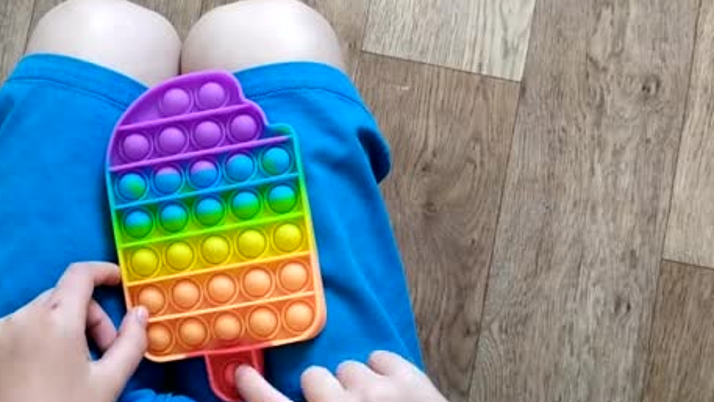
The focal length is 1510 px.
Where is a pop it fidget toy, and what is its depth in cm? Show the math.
Location: (213, 226)
Edge pixels: (178, 78), (238, 401)
Apparent size = sqrt((238 - 178)^2 + (401 - 78)^2) = 329 px
Physical size ≈ 18.5 cm
Depth = focal length * physical size / apparent size = 1510 * 18.5 / 329 = 84.9 cm
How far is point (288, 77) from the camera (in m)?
0.871
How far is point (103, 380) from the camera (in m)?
0.824
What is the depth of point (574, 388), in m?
1.086
